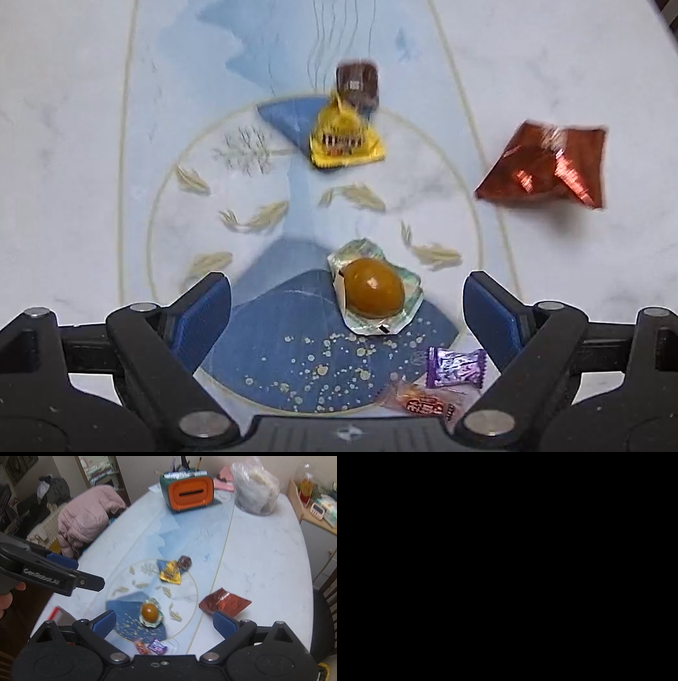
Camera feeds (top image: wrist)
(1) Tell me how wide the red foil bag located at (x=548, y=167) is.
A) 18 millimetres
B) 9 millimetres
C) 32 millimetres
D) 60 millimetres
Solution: D
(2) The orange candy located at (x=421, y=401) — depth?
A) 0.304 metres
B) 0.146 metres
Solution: A
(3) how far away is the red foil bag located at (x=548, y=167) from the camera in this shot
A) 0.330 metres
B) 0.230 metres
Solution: A
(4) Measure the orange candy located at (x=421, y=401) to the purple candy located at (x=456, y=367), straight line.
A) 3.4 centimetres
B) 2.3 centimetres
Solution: A
